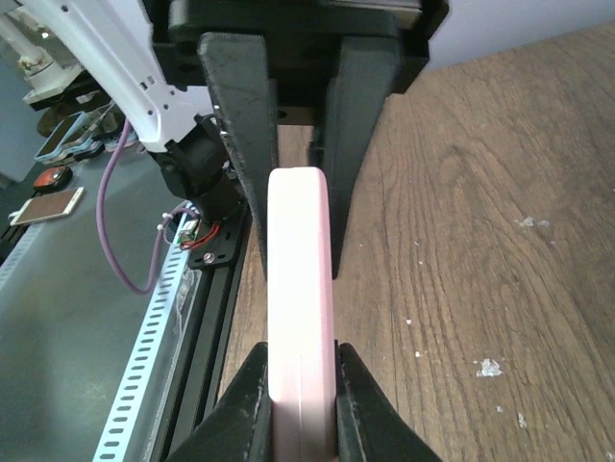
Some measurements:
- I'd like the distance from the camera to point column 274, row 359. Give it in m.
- 0.068 meters
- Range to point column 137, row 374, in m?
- 0.424 meters
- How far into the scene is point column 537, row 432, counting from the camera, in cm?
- 27.4 centimeters
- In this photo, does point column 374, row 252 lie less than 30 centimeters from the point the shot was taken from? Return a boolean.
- false
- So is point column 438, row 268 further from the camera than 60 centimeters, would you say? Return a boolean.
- false
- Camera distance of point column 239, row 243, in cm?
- 50.3 centimeters
